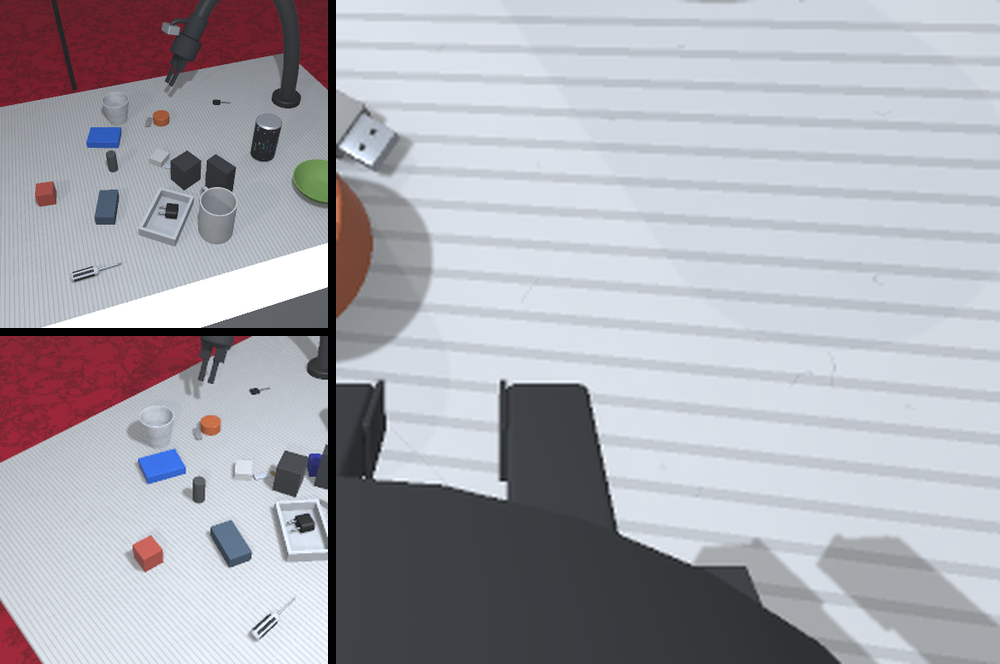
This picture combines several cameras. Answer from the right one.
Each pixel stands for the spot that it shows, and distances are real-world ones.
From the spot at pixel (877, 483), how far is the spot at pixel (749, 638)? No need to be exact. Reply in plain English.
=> Straight-line distance, the spot at pixel (877, 483) to the spot at pixel (749, 638): 18 centimeters.
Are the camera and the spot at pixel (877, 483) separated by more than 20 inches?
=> No.
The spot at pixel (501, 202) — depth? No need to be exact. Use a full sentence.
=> Measured from the camera, the spot at pixel (501, 202) is 24 centimeters away.
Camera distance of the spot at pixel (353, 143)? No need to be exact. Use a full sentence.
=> Measured from the camera, the spot at pixel (353, 143) is 24 centimeters away.
